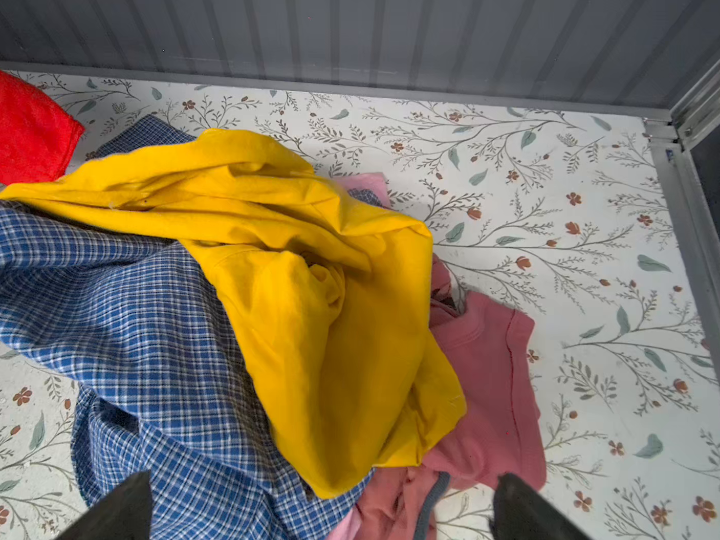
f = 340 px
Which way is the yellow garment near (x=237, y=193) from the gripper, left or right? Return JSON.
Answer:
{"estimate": "left"}
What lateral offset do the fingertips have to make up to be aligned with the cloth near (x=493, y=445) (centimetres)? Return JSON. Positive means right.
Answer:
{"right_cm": 11.4}
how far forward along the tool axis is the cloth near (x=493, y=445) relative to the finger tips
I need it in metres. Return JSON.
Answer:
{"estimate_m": 0.099}
